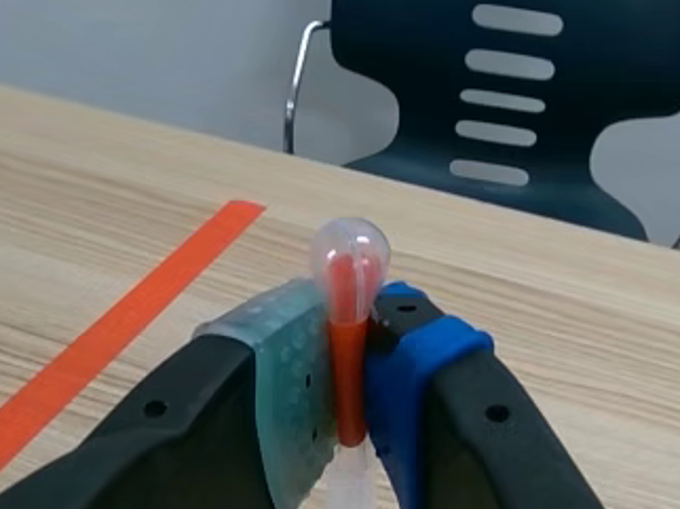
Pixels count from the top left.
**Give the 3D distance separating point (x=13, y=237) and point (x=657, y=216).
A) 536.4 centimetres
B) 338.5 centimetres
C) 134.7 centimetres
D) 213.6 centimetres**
C) 134.7 centimetres

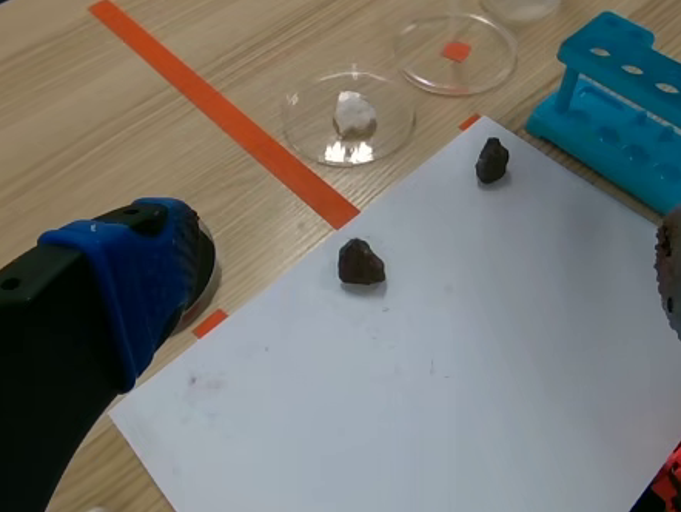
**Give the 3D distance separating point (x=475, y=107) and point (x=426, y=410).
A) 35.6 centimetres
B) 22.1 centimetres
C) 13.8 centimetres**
B) 22.1 centimetres

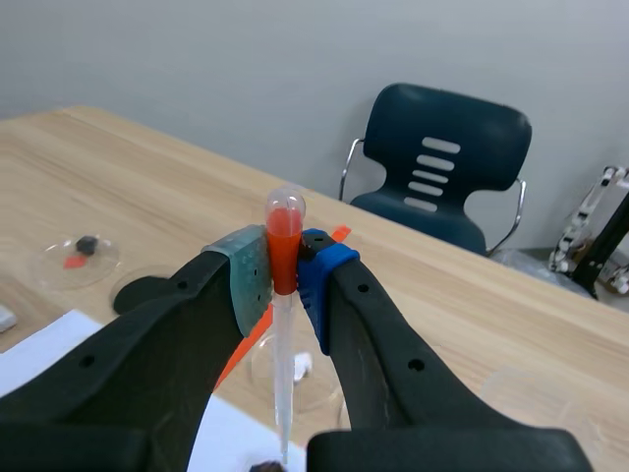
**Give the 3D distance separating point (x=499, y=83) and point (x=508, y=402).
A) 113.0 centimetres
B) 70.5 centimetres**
A) 113.0 centimetres

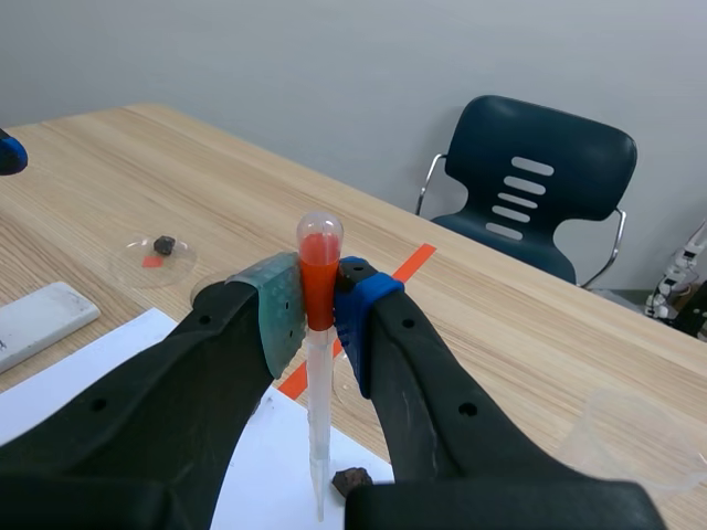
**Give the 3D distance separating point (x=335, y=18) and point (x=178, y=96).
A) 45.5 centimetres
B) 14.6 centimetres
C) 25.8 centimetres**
A) 45.5 centimetres

